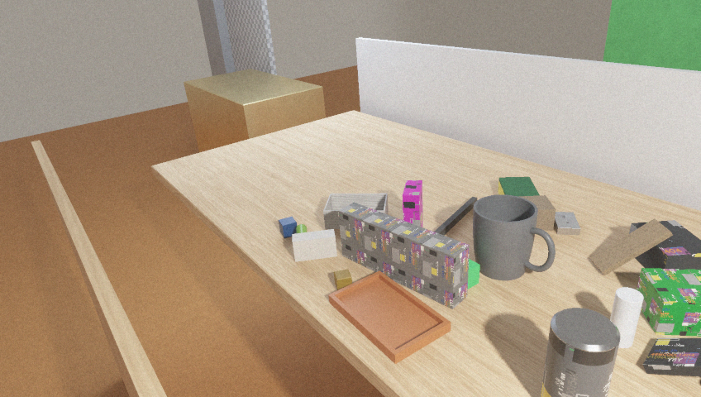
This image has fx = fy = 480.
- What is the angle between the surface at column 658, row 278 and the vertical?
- 90 deg
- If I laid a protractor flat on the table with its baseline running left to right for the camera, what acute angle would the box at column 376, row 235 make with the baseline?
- 45 deg
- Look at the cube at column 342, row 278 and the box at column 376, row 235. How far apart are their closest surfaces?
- 0.046 m
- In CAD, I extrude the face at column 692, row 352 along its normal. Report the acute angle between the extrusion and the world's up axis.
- 31 deg
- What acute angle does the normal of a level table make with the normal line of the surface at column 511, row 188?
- 0 deg
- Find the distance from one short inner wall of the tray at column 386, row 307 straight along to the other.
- 0.152 m
